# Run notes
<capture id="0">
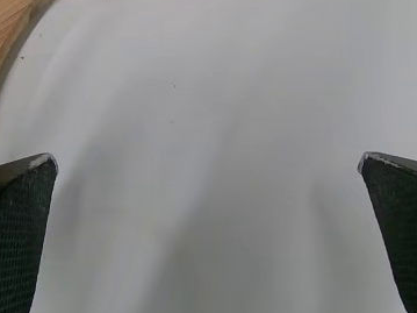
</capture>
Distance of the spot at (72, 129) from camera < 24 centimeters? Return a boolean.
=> True
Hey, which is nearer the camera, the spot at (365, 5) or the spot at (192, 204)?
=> The spot at (192, 204).
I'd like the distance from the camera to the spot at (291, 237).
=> 13.7 centimeters.
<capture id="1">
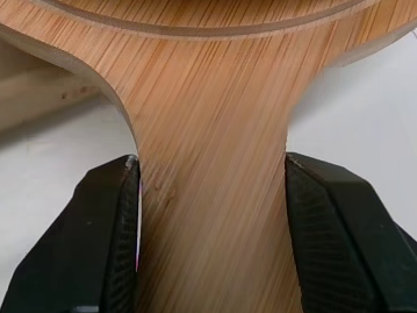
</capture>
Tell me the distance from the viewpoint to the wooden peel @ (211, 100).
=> 10.0 centimeters.
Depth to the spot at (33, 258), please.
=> 6.5 centimeters.
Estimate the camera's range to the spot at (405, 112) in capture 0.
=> 15.3 centimeters.
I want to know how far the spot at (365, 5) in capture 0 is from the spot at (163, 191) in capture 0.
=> 9.3 centimeters.
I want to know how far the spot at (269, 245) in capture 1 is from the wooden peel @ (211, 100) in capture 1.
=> 3.3 centimeters.
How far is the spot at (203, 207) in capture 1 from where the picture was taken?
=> 9.3 centimeters.
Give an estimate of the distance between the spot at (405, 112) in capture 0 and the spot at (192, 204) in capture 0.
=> 7.8 centimeters.
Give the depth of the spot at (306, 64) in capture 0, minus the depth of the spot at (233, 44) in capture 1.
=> 4.0 centimeters.
